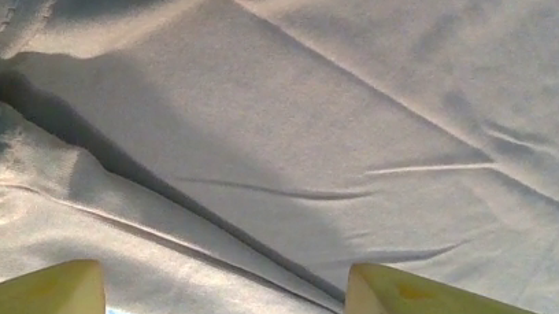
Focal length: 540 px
Question for the scene: gripper goes 4cm ahead in its facing direction — is the shirt located at (x=326, y=41) still beyond it? (yes/no) Answer: Yes
Please give the horizontal and the vertical move that line up the jaws with the shirt located at (x=326, y=41). Answer: Right by 2.9cm, up by 1.7cm
